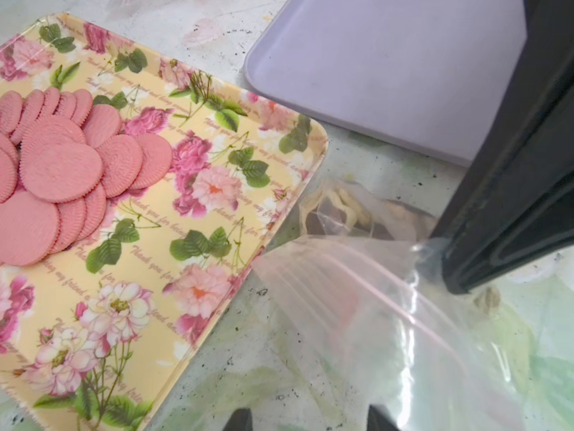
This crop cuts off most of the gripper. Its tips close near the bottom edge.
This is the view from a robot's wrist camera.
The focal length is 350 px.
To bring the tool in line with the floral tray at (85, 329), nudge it left.
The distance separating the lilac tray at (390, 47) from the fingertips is 28 cm.
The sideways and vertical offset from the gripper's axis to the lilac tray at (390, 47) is 6 cm to the right and 9 cm up.
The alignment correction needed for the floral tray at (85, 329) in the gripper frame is 13 cm to the left and 5 cm down.
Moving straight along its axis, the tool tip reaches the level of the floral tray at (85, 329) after 9 cm.
